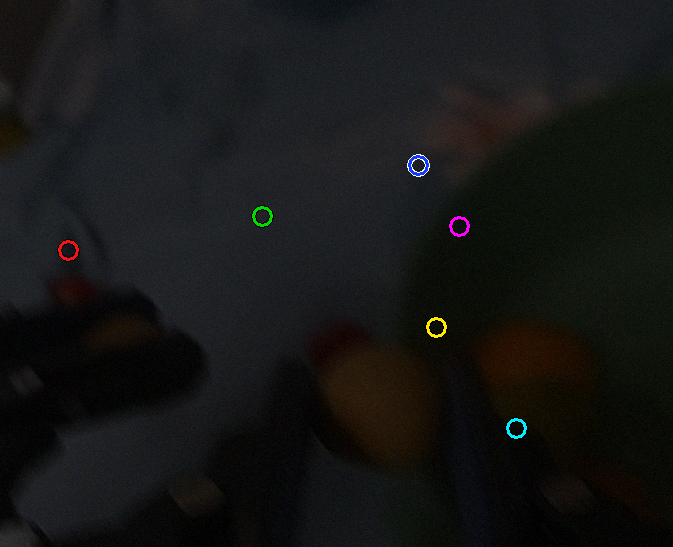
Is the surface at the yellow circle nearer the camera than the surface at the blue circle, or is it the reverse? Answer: The surface at the yellow circle.
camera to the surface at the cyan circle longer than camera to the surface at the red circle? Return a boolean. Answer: False
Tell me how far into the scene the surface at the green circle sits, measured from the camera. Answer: 15.1 inches.
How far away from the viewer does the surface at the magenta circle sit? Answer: 8.6 inches.
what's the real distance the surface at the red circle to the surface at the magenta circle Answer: 12.3 inches.
